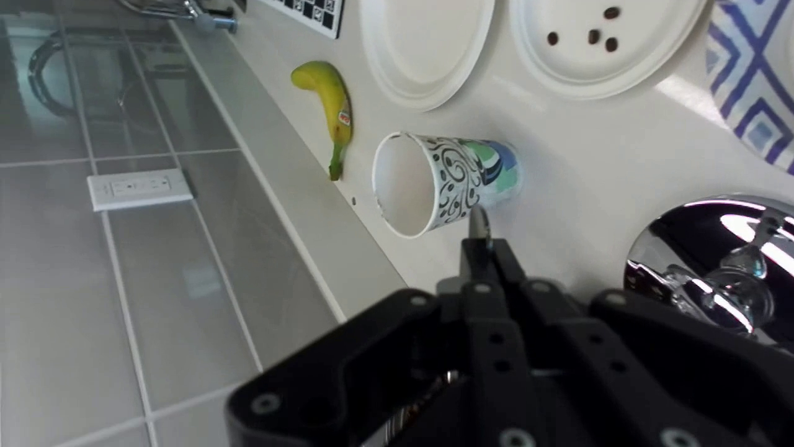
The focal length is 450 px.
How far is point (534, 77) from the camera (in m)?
0.38
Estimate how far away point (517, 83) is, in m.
0.40
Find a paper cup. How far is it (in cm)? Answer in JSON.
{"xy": [439, 174], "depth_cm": 33.7}
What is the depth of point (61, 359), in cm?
42.1
